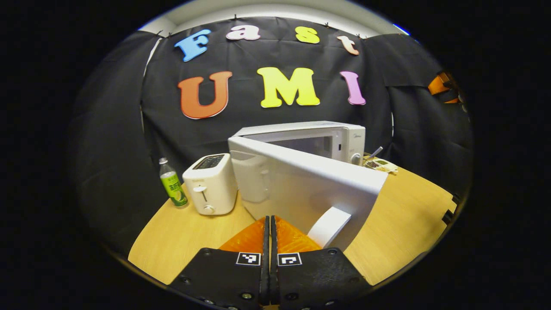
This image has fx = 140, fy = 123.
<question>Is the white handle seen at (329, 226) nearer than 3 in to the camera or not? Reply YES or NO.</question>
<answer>NO</answer>
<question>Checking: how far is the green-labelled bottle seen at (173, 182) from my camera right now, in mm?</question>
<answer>343 mm</answer>
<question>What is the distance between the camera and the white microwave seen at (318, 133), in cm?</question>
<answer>36.6 cm</answer>
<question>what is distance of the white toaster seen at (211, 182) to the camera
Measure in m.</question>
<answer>0.320 m</answer>
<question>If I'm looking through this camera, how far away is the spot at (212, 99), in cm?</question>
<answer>60.4 cm</answer>
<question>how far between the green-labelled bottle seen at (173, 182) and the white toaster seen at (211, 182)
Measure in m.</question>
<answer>0.163 m</answer>
